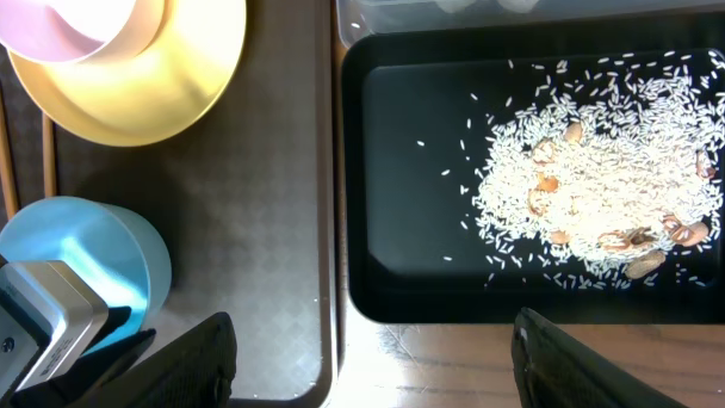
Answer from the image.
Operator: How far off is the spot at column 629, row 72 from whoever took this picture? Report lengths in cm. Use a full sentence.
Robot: Seen from the camera, the spot at column 629, row 72 lies at a depth of 26.3 centimeters.
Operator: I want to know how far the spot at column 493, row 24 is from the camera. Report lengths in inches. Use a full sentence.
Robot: The camera is separated from the spot at column 493, row 24 by 9.7 inches.
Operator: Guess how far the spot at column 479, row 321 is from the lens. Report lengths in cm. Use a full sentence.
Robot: Measured from the camera, the spot at column 479, row 321 is 26.1 centimeters away.
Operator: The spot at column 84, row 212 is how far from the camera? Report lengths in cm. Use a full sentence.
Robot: The spot at column 84, row 212 appears at a camera distance of 29.9 centimeters.
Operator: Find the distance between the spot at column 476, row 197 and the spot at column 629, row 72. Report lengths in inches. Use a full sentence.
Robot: A straight line from the spot at column 476, row 197 to the spot at column 629, row 72 would be 5.3 inches long.
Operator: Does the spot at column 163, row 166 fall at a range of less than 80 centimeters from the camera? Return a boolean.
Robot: true
